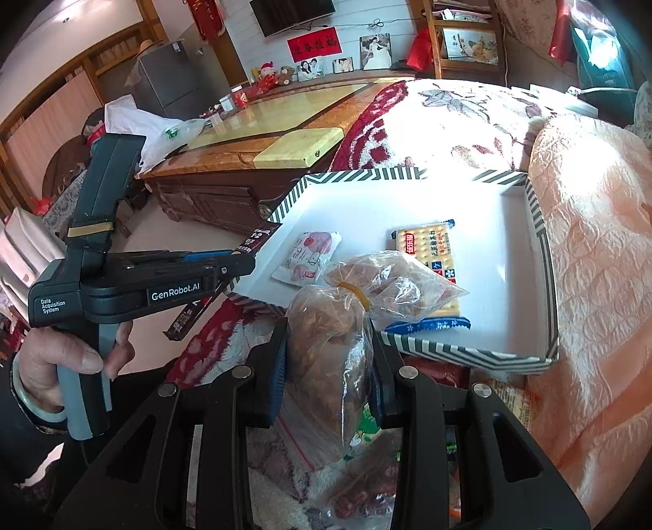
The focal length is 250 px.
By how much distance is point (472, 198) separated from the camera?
0.842ft

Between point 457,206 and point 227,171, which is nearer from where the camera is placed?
point 457,206

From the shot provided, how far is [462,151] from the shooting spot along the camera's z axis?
269mm

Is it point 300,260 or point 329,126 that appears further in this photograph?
point 329,126

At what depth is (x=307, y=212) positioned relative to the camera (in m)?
0.358

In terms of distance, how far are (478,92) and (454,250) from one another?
1.123 feet

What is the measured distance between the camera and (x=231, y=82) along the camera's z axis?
2073mm

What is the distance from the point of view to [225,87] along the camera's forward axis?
215.0 centimetres

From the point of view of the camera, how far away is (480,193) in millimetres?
254

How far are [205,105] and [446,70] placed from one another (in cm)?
257.7

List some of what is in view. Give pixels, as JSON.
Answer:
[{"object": "peach quilt", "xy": [591, 264]}]

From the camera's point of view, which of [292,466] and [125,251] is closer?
[292,466]

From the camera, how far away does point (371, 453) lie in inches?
6.08

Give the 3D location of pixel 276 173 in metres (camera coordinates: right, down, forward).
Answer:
(-0.115, -0.228, 0.584)

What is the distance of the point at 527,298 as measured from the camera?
163 mm

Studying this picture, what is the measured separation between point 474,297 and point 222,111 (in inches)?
60.37

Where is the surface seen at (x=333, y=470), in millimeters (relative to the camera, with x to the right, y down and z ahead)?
(9, 160, 150)

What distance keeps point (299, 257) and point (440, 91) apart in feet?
1.291
